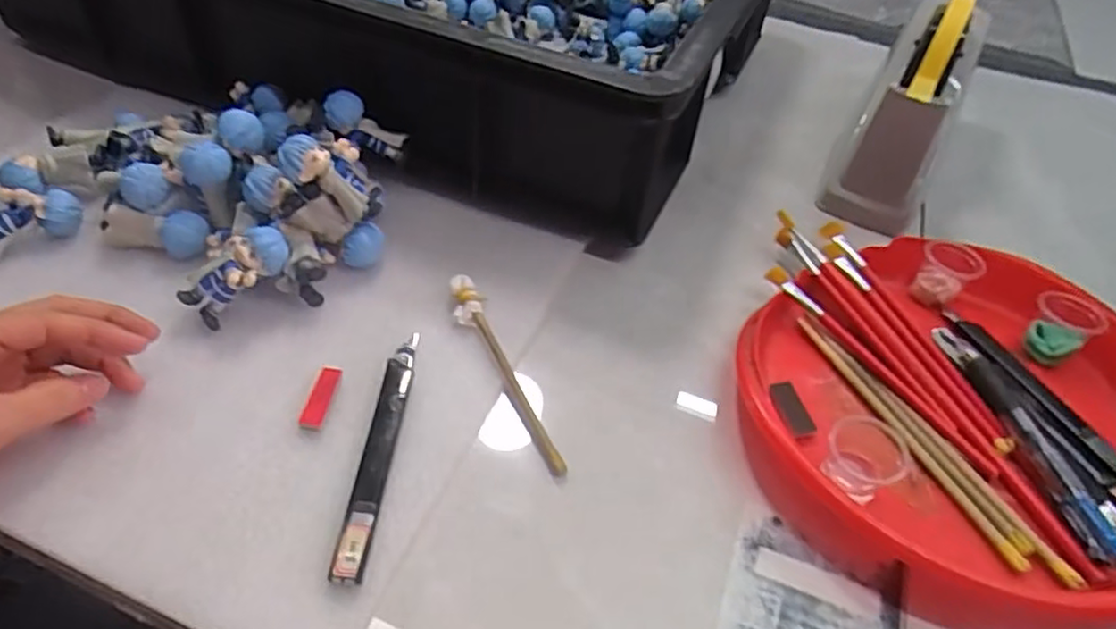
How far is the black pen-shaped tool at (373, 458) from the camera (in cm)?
34.4
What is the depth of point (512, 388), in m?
0.374
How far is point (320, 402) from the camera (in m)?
0.359
